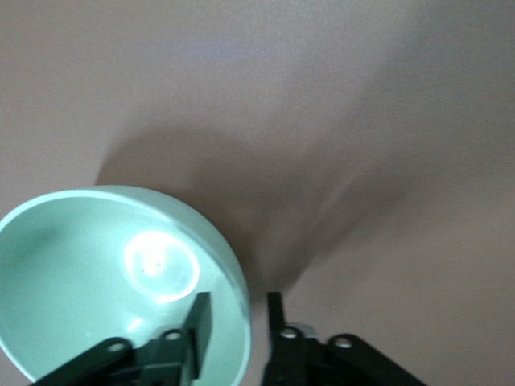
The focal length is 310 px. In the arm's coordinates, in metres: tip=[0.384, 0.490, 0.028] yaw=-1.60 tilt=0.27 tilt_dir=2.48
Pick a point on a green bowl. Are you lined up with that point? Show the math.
Green bowl: at (102, 263)
Spot straight below the gripper: (238, 307)
Gap right in the image: about -0.080 m
Gap up in the image: about 0.017 m
Image right, in the arm's axes = (cos(yaw), sin(yaw)) = (cos(-1.60), sin(-1.60)) = (-0.029, -1.000)
Image up, in the arm's axes = (-sin(yaw), cos(yaw)) = (1.000, -0.029)
Move = gap right * image right + gap up * image up = -0.080 * (-0.029, -1.000) + 0.017 * (1.000, -0.029) = (0.019, 0.080) m
Goal = tip + move = (0.384, 0.490) + (0.019, 0.080) = (0.403, 0.570) m
Distance to move = sqrt(0.019^2 + 0.080^2) = 0.082 m
Lined up (within 0.02 m)? 0.082 >= 0.02, so no
